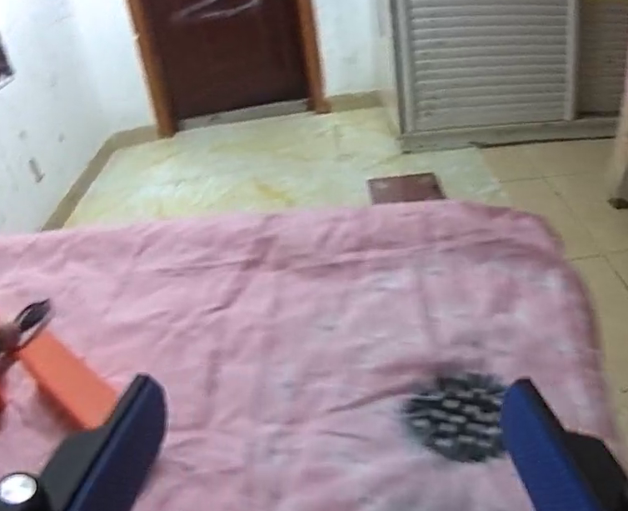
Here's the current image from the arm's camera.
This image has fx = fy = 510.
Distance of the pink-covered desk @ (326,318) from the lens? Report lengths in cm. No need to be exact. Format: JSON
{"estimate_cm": 27}
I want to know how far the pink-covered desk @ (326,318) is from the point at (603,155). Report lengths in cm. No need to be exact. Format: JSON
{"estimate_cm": 205}
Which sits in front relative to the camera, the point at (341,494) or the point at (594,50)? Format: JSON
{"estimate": "point at (341,494)"}
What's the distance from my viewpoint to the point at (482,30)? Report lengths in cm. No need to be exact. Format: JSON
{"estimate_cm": 177}
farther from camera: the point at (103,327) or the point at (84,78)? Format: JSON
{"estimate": "point at (84,78)"}
